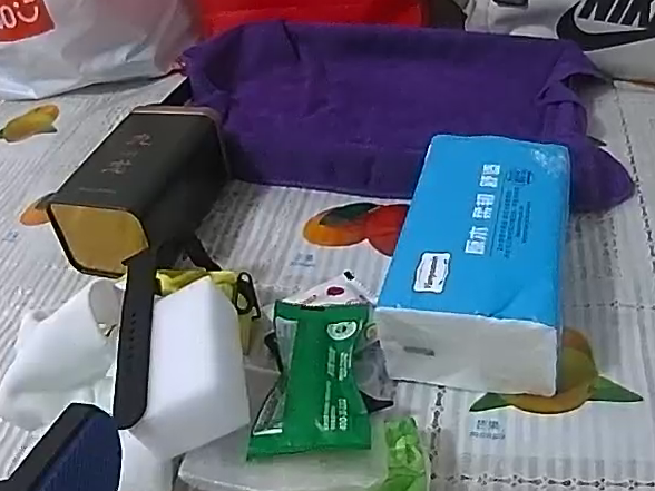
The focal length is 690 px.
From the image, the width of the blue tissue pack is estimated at 0.085 m.
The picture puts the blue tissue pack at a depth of 0.322 m.
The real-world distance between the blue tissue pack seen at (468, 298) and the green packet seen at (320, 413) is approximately 0.088 m.
